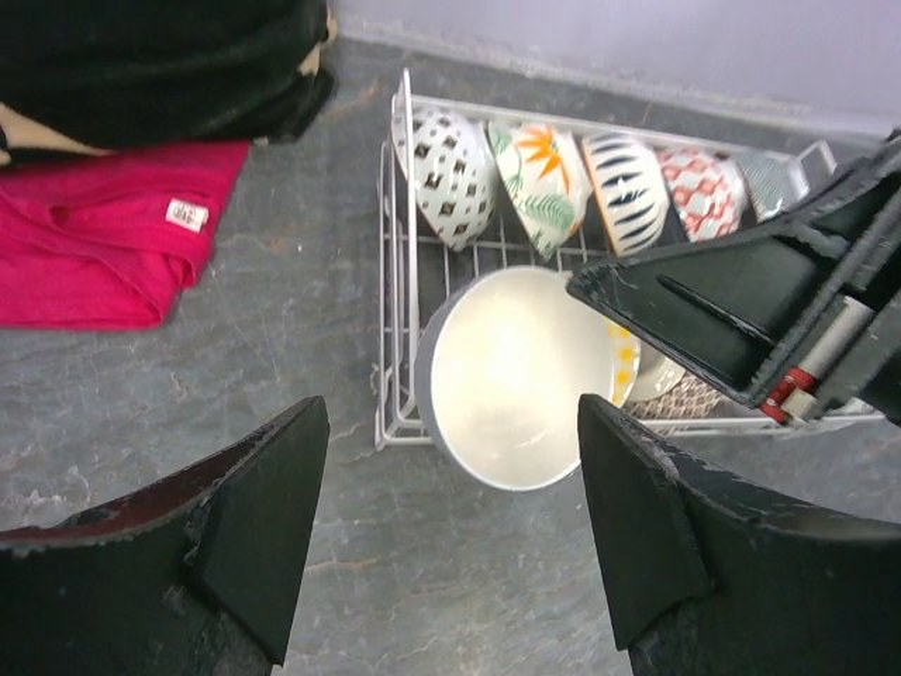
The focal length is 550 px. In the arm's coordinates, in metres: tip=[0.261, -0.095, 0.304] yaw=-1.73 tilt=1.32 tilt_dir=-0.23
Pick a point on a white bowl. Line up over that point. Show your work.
White bowl: pixel (511, 351)
Where the gripper would land: (344, 524)
Error right in the image ≈ 0.072 m
Error up in the image ≈ 0.077 m
Image right, in the arm's axes = (cos(yaw), sin(yaw)) = (cos(-1.73), sin(-1.73)) = (-0.159, -0.987)
Image up, in the arm's axes = (-sin(yaw), cos(yaw)) = (0.987, -0.159)
Move = error right × image right + error up × image up = 0.072 × (-0.159, -0.987) + 0.077 × (0.987, -0.159) = (0.065, -0.083) m
New position = tip + move = (0.261, -0.095) + (0.065, -0.083) = (0.326, -0.178) m
Length of the move = √(0.065² + (-0.083)²) = 0.105 m
Lined up to begin with (within 0.02 m)? 0.105 ≥ 0.02, so no
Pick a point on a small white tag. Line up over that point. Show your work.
Small white tag: pixel (186, 214)
Where the gripper would land: (344, 524)
Error right in the image ≈ -0.142 m
Error up in the image ≈ 0.221 m
Image right, in the arm's axes = (cos(yaw), sin(yaw)) = (cos(-1.73), sin(-1.73)) = (-0.159, -0.987)
Image up, in the arm's axes = (-sin(yaw), cos(yaw)) = (0.987, -0.159)
Move = error right × image right + error up × image up = -0.142 × (-0.159, -0.987) + 0.221 × (0.987, -0.159) = (0.241, 0.105) m
New position = tip + move = (0.261, -0.095) + (0.241, 0.105) = (0.502, 0.010) m
Length of the move = √(0.241² + 0.105²) = 0.263 m
Lined up to begin with (within 0.02 m)? 0.263 ≥ 0.02, so no
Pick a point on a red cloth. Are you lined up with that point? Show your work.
Red cloth: pixel (99, 254)
Where the gripper would land: (344, 524)
Error right in the image ≈ -0.194 m
Error up in the image ≈ 0.178 m
Image right, in the arm's axes = (cos(yaw), sin(yaw)) = (cos(-1.73), sin(-1.73)) = (-0.159, -0.987)
Image up, in the arm's axes = (-sin(yaw), cos(yaw)) = (0.987, -0.159)
Move = error right × image right + error up × image up = -0.194 × (-0.159, -0.987) + 0.178 × (0.987, -0.159) = (0.207, 0.163) m
New position = tip + move = (0.261, -0.095) + (0.207, 0.163) = (0.468, 0.068) m
Length of the move = √(0.207² + 0.163²) = 0.263 m
Lined up (within 0.02 m)? 0.263 ≥ 0.02, so no
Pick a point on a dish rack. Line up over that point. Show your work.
Dish rack: pixel (430, 280)
Where the gripper would land: (344, 524)
Error right in the image ≈ 0.060 m
Error up in the image ≈ 0.209 m
Image right, in the arm's axes = (cos(yaw), sin(yaw)) = (cos(-1.73), sin(-1.73)) = (-0.159, -0.987)
Image up, in the arm's axes = (-sin(yaw), cos(yaw)) = (0.987, -0.159)
Move = error right × image right + error up × image up = 0.060 × (-0.159, -0.987) + 0.209 × (0.987, -0.159) = (0.197, -0.092) m
New position = tip + move = (0.261, -0.095) + (0.197, -0.092) = (0.458, -0.187) m
Length of the move = √(0.197² + (-0.092)²) = 0.217 m
Lined up to begin with (within 0.02 m)? 0.217 ≥ 0.02, so no
